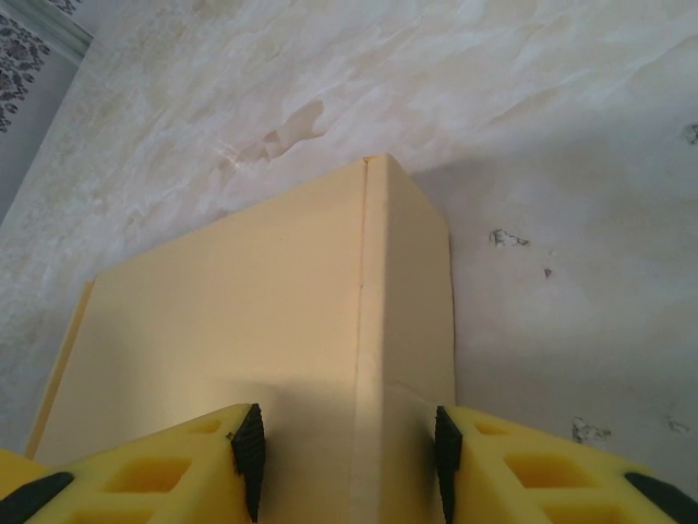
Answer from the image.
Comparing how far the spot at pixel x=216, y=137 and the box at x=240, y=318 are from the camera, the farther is the spot at pixel x=216, y=137.
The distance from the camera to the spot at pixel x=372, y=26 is 20.7 cm.
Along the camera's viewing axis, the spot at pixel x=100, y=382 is 14.6 cm out.
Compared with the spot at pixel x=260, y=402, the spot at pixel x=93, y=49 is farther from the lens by 52.6 cm.
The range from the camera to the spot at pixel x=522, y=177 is 12.7 cm.
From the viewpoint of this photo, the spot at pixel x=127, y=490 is 6.5 cm away.
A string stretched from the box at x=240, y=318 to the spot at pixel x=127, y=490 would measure 5.3 cm.
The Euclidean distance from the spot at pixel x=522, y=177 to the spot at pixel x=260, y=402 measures 9.7 cm.
